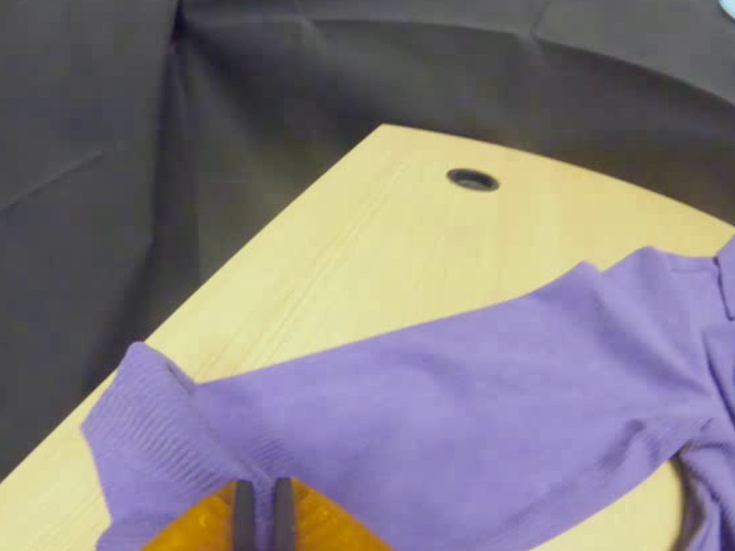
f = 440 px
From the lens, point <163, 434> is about 5.5 inches away.
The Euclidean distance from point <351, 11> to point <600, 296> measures 23.3 inches.
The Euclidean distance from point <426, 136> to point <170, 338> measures 19.6 inches.
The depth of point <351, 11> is 22.0 inches.
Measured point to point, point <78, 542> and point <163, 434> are 2.8 inches apart.
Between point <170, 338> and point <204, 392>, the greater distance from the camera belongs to point <170, 338>.
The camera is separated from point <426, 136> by 23.3 inches.
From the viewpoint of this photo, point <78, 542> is 4.4 inches away.
